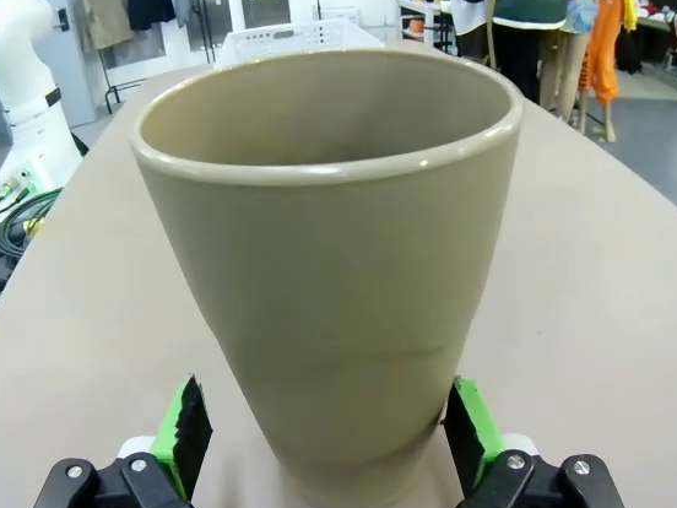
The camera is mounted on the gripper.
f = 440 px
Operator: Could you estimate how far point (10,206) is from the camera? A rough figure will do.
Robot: It's roughly 25 inches from the lens.
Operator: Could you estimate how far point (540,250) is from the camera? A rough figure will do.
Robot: It's roughly 12 inches from the lens.
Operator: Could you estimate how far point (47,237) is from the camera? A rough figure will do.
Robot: It's roughly 14 inches from the lens.
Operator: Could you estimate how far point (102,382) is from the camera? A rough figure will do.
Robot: It's roughly 9 inches from the lens.
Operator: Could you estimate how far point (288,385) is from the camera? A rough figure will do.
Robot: It's roughly 4 inches from the lens.
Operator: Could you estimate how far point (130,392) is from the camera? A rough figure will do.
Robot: It's roughly 9 inches from the lens.
